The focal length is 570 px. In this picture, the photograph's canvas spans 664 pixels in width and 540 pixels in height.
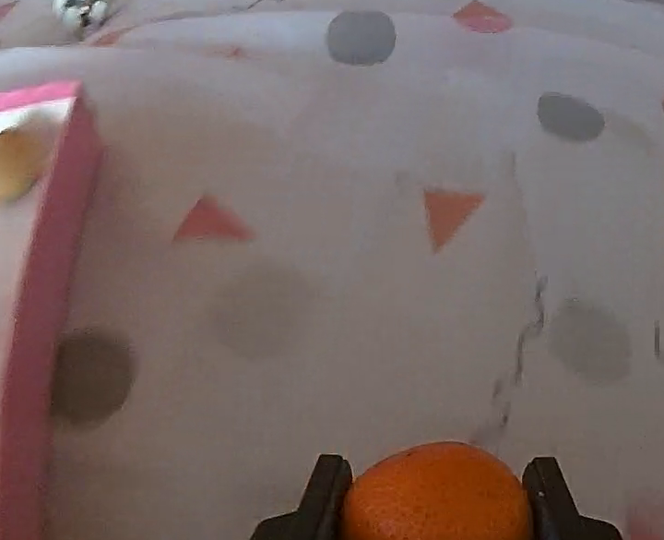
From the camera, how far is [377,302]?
0.561ft

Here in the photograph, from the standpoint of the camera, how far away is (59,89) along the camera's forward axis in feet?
0.604

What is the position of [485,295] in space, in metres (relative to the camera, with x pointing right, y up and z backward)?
(0.049, -0.008, -0.175)

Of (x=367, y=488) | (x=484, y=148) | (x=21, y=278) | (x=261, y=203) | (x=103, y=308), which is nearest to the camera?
(x=367, y=488)

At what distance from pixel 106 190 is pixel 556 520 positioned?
17.8cm

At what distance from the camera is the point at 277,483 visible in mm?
135

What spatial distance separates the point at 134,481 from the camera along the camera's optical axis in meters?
0.133

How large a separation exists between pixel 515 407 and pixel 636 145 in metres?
0.151

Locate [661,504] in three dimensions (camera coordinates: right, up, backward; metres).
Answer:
(0.093, -0.067, -0.131)

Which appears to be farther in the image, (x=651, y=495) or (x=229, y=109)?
(x=229, y=109)

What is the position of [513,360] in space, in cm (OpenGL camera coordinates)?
(5.4, -2.7, -16.1)

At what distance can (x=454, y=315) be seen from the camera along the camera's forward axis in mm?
170

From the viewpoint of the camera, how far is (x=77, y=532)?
12.3cm

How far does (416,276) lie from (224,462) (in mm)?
83

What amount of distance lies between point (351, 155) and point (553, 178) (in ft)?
0.264

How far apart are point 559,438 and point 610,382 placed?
0.092ft

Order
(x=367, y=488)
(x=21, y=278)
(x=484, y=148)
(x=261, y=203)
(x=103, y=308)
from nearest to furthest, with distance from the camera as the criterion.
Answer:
(x=367, y=488), (x=21, y=278), (x=103, y=308), (x=261, y=203), (x=484, y=148)

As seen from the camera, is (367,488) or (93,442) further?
(93,442)

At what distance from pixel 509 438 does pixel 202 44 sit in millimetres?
211

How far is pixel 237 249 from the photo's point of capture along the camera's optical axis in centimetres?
18.1

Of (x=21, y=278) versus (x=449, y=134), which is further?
(x=449, y=134)

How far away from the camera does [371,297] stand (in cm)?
17.2

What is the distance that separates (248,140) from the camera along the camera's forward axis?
21.2 centimetres
